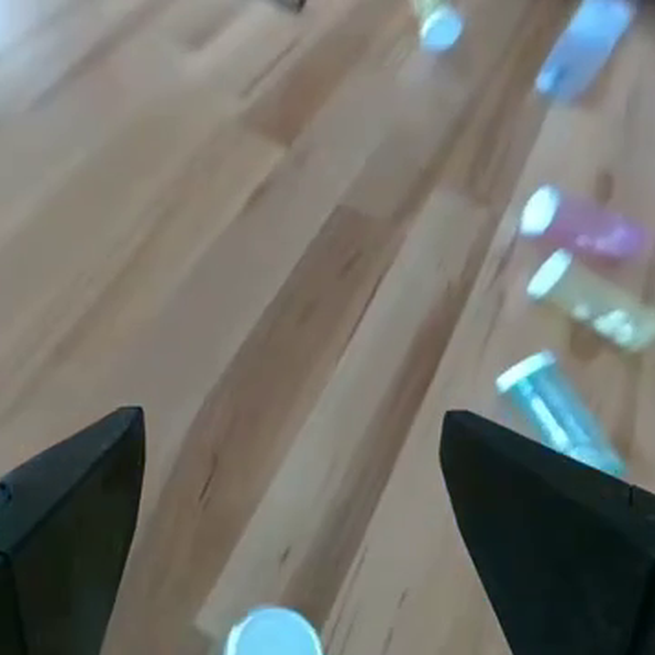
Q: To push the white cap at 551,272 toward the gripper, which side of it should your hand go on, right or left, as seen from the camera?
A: right
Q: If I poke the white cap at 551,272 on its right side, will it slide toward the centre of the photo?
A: yes
